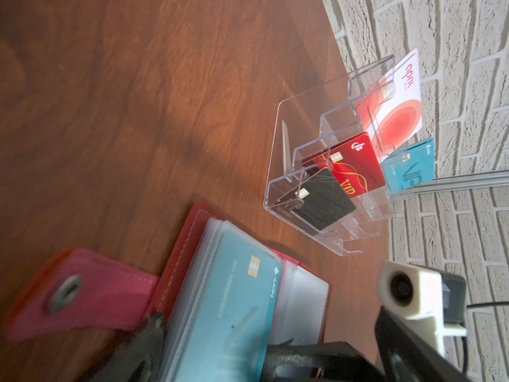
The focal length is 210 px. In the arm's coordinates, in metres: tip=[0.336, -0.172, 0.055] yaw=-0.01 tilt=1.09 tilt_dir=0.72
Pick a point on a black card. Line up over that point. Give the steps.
Black card: at (328, 204)
Going straight down, the gripper lands at: (226, 312)
Offset right in the picture ≈ 0.105 m
Offset up in the picture ≈ 0.061 m
Picture right, in the arm's axes = (cos(yaw), sin(yaw)) = (cos(-0.01), sin(-0.01)) = (1.000, -0.010)
Picture up, in the arm's axes = (-sin(yaw), cos(yaw)) = (0.010, 1.000)
Move = offset right × picture right + offset up × picture up = 0.105 × (1.000, -0.010) + 0.061 × (0.010, 1.000) = (0.106, 0.060) m
Target = tip + move = (0.336, -0.172) + (0.106, 0.060) = (0.442, -0.112) m
Length of the move = √(0.106² + 0.060²) = 0.122 m
Already lined up (within 0.02 m)? 0.122 ≥ 0.02, so no
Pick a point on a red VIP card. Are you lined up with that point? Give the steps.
Red VIP card: at (353, 165)
Going straight down, the gripper lands at: (226, 312)
Offset right in the picture ≈ 0.107 m
Offset up in the picture ≈ 0.092 m
Picture right, in the arm's axes = (cos(yaw), sin(yaw)) = (cos(-0.01), sin(-0.01)) = (1.000, -0.010)
Picture up, in the arm's axes = (-sin(yaw), cos(yaw)) = (0.010, 1.000)
Move = offset right × picture right + offset up × picture up = 0.107 × (1.000, -0.010) + 0.092 × (0.010, 1.000) = (0.108, 0.091) m
Target = tip + move = (0.336, -0.172) + (0.108, 0.091) = (0.444, -0.081) m
Length of the move = √(0.108² + 0.091²) = 0.141 m
Lined up (within 0.02 m)? 0.141 ≥ 0.02, so no
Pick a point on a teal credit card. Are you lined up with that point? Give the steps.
Teal credit card: at (408, 173)
Going straight down, the gripper lands at: (226, 312)
Offset right in the picture ≈ 0.233 m
Offset up in the picture ≈ 0.108 m
Picture right, in the arm's axes = (cos(yaw), sin(yaw)) = (cos(-0.01), sin(-0.01)) = (1.000, -0.010)
Picture up, in the arm's axes = (-sin(yaw), cos(yaw)) = (0.010, 1.000)
Move = offset right × picture right + offset up × picture up = 0.233 × (1.000, -0.010) + 0.108 × (0.010, 1.000) = (0.234, 0.106) m
Target = tip + move = (0.336, -0.172) + (0.234, 0.106) = (0.570, -0.066) m
Length of the move = √(0.234² + 0.106²) = 0.257 m
Lined up (within 0.02 m)? 0.257 ≥ 0.02, so no
